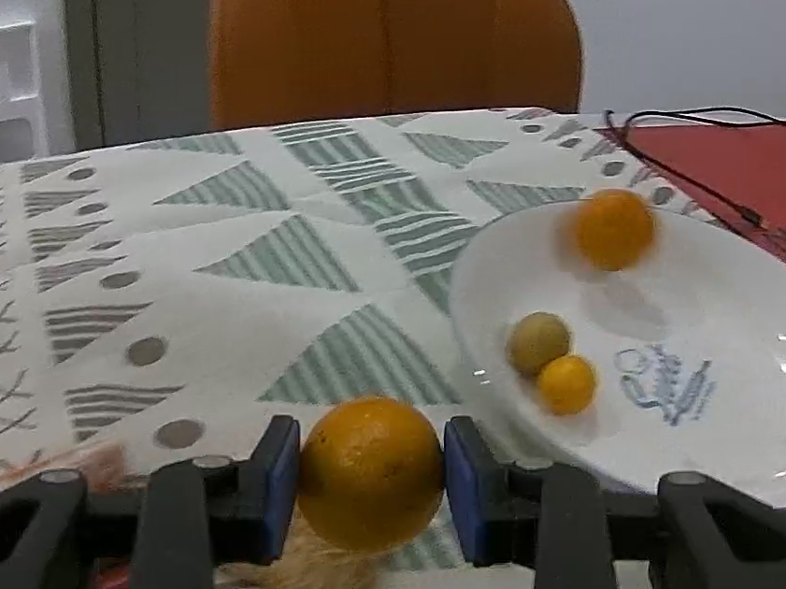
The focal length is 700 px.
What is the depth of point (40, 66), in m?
1.434
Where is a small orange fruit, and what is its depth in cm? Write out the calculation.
Position in the image: (614, 228)
Edges: (591, 196), (635, 261)
Apparent size = √((635 − 591)² + (261 − 196)²) = 78 px
Physical size ≈ 4.0 cm
Depth = focal length × physical size ÷ apparent size = 700 × 4.0 ÷ 78 = 35.9 cm
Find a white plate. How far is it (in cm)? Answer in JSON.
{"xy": [728, 371], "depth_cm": 30.3}
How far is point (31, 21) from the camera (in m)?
1.370
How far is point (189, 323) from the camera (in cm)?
29.7
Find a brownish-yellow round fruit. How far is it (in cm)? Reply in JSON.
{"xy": [370, 460], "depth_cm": 13.1}
